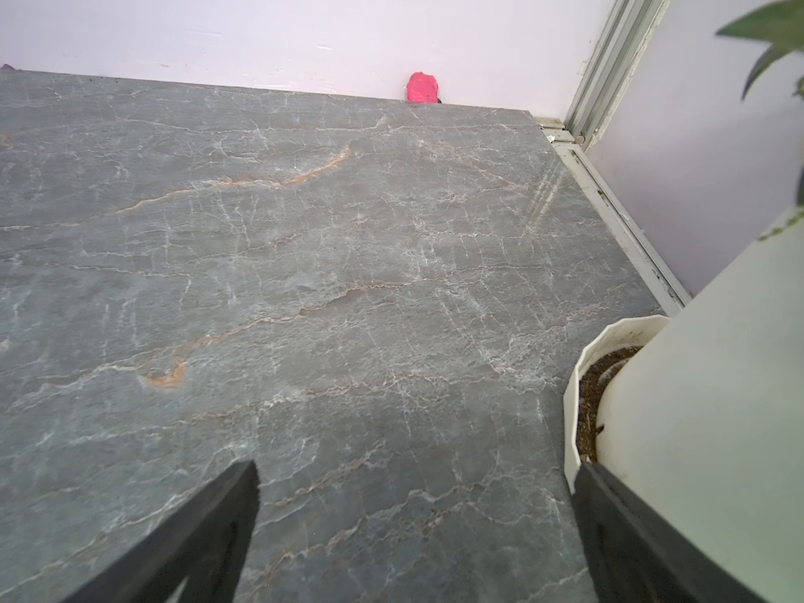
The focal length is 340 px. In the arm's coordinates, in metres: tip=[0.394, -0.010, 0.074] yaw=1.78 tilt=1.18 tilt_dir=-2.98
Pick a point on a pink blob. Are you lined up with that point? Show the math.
Pink blob: pixel (422, 88)
Going straight down, the gripper lands at: (396, 527)
Gap right in the image ≈ 0.012 m
Gap up in the image ≈ 0.393 m
Image right, in the arm's axes = (cos(yaw), sin(yaw)) = (cos(1.78), sin(1.78)) = (-0.208, 0.978)
Image up, in the arm's axes = (-sin(yaw), cos(yaw)) = (-0.978, -0.208)
Move = gap right × image right + gap up × image up = 0.012 × (-0.208, 0.978) + 0.393 × (-0.978, -0.208) = (-0.387, -0.070) m
New position = tip + move = (0.394, -0.010) + (-0.387, -0.070) = (0.007, -0.080) m
Length of the move = √((-0.387)² + (-0.070)²) = 0.393 m
Lined up (within 0.02 m)? 0.393 ≥ 0.02, so no
